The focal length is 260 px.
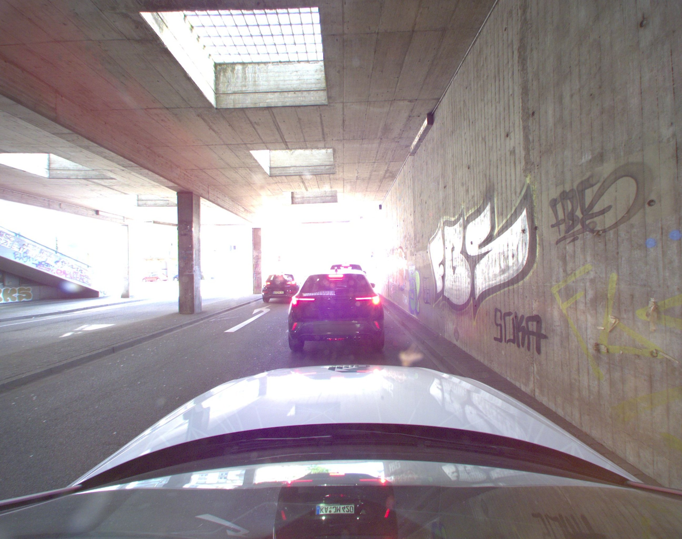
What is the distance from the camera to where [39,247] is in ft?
41.2

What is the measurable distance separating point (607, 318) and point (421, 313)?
4.93 meters

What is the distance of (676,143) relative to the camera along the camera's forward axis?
5.17 ft

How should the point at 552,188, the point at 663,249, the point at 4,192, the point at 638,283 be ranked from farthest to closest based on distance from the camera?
1. the point at 4,192
2. the point at 552,188
3. the point at 638,283
4. the point at 663,249

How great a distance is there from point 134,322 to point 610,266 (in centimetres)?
1042

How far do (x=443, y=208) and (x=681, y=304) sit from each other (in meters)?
3.91

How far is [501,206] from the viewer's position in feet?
10.8

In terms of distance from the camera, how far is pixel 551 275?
2.54m

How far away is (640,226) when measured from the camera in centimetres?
177

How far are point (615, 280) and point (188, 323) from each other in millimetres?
8466

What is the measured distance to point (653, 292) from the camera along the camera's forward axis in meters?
1.71

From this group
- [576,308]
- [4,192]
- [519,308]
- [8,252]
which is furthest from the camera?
[8,252]

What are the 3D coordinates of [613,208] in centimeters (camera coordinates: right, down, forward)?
(205, -45, 195)

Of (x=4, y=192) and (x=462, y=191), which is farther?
(x=4, y=192)

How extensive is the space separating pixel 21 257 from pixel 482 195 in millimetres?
18905

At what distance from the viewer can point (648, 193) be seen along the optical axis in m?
1.73

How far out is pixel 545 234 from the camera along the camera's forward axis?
8.58ft

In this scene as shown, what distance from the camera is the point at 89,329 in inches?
271

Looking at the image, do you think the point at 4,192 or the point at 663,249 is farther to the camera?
the point at 4,192

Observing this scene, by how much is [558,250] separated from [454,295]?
2.44 m

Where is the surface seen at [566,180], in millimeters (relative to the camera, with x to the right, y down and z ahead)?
(2034, -794, 2349)

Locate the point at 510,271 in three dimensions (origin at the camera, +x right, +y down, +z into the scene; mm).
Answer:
(2045, 40, 3173)

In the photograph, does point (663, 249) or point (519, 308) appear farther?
point (519, 308)
